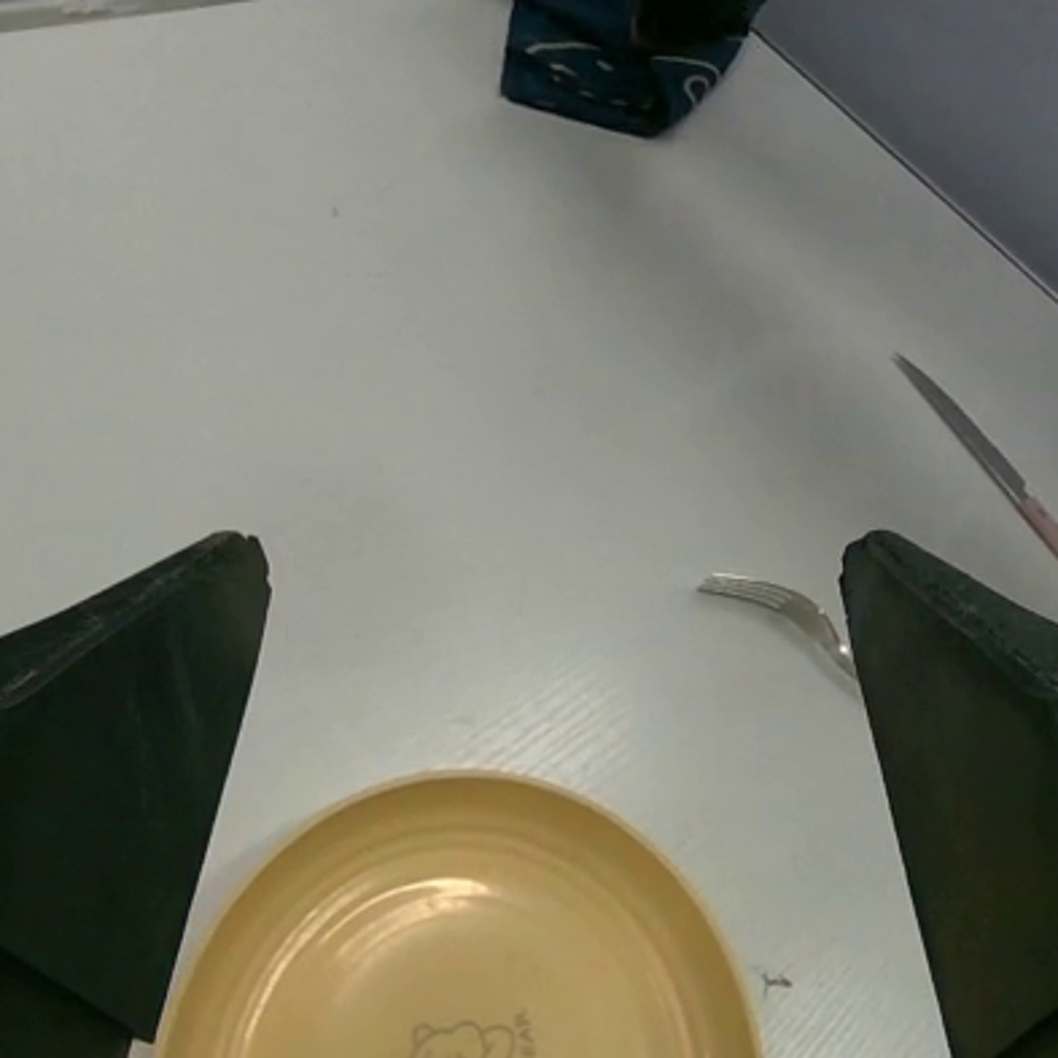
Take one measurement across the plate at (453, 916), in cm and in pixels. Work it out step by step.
Physical size: about 16.9 cm
Opposite edges: (227, 915), (706, 915)
Size in the image = 706 - 227 = 479 px
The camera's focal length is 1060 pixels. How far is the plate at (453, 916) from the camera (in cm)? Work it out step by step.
Distance = focal length * physical size / size in the image = 1060 * 16.9 / 479 = 37.4 cm
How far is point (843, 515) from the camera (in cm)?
56.8
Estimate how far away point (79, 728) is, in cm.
9.7
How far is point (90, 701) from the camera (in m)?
0.099
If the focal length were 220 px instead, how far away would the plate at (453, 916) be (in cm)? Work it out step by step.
Distance = focal length * physical size / size in the image = 220 * 16.9 / 479 = 7.8 cm
